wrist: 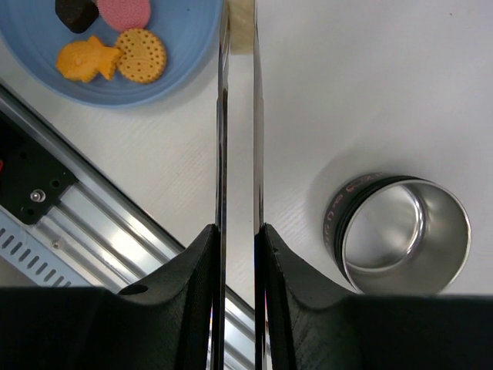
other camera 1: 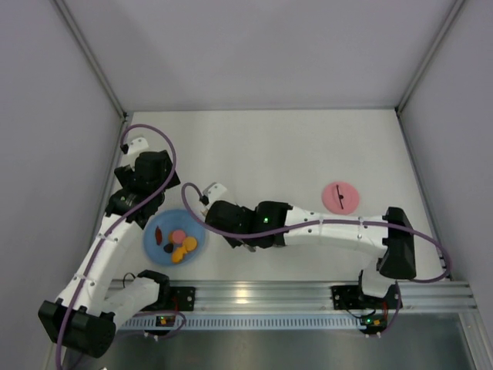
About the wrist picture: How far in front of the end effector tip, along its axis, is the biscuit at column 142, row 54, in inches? 7.3in.
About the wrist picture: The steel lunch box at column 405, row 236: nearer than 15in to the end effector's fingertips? Yes.
